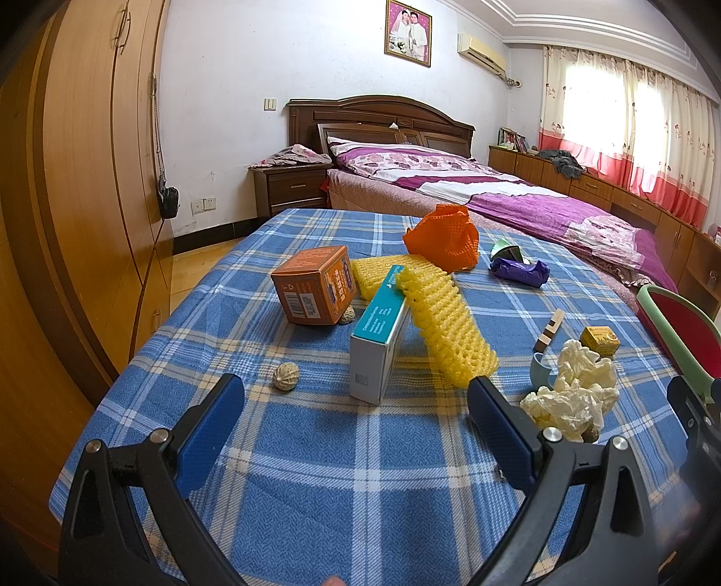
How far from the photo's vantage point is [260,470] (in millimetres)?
115

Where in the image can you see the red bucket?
(676, 329)

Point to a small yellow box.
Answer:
(600, 341)

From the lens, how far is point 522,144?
268.0cm

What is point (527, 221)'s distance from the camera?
0.812 meters

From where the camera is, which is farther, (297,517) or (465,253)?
(465,253)

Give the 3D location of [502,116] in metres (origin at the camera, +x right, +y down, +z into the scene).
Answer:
(1.958, -2.441, 2.765)

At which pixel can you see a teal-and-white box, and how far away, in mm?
(376, 345), 131 mm

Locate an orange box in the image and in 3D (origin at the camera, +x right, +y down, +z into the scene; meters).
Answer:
[313,285], at (-0.030, -0.008, 0.187)

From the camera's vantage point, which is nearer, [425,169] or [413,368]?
[413,368]

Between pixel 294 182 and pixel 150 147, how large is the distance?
0.908 metres

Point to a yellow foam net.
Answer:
(444, 327)

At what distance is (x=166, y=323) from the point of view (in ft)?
0.657

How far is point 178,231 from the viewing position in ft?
5.208

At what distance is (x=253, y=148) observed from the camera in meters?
1.614

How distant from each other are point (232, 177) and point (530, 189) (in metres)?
2.109

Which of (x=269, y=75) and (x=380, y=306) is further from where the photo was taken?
(x=269, y=75)

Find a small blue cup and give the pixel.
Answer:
[540,371]

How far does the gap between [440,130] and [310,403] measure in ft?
9.535

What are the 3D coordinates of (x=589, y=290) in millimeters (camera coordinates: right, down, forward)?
(337, -12, 298)

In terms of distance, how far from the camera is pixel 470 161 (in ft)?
7.547

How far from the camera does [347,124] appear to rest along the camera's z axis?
5.888 ft

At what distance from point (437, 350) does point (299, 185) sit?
1.664 meters
